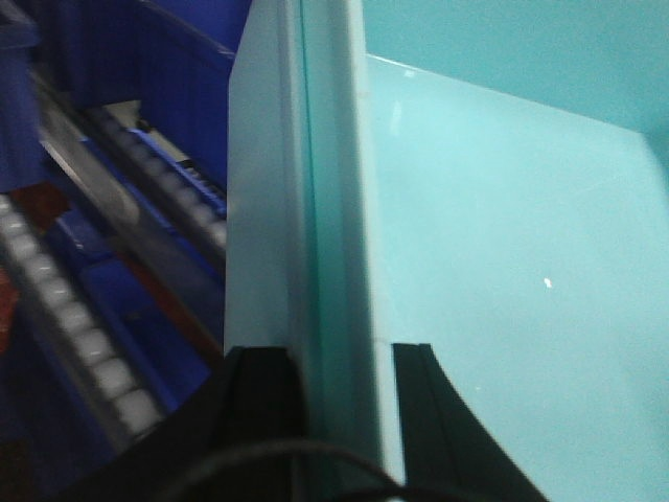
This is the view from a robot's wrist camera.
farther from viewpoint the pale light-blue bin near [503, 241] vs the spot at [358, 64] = the pale light-blue bin near [503, 241]
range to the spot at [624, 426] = 23 cm
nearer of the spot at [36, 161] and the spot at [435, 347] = the spot at [435, 347]
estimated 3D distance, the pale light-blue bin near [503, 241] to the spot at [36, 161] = 48 cm
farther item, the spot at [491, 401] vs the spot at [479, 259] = the spot at [479, 259]
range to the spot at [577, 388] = 22 cm
